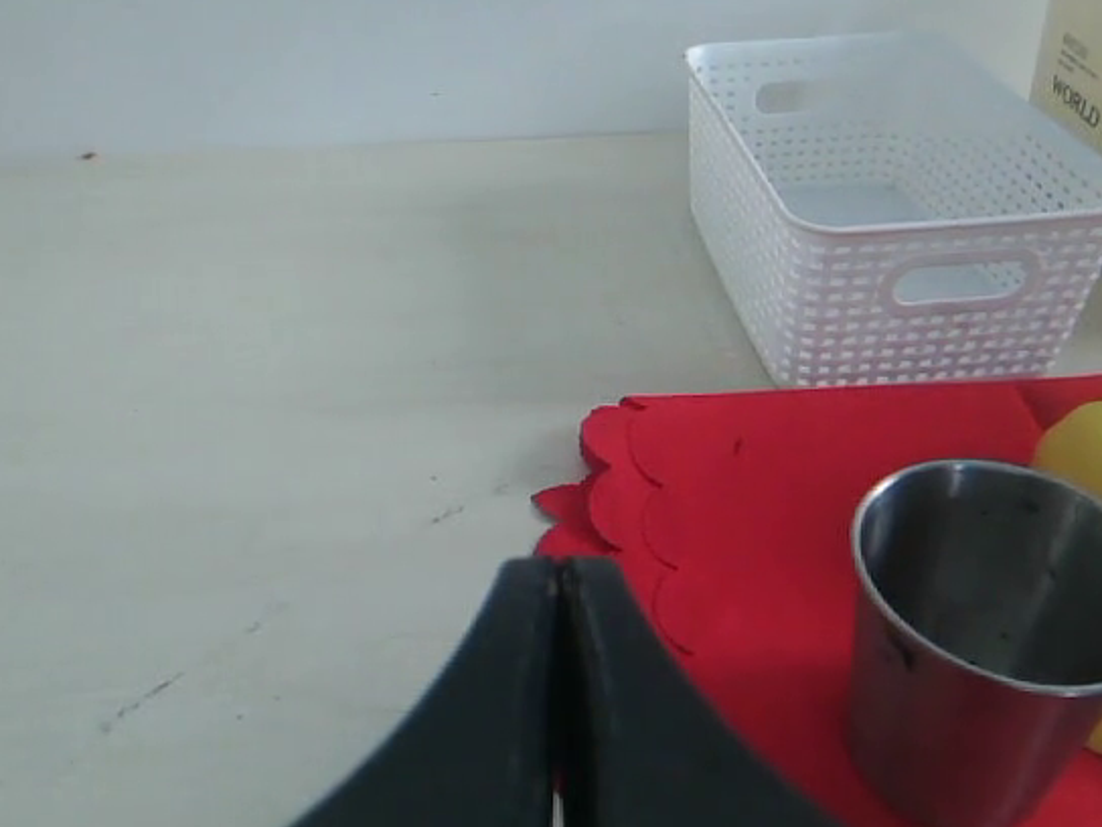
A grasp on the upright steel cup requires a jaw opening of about 98 mm.
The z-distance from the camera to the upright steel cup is 297 mm.
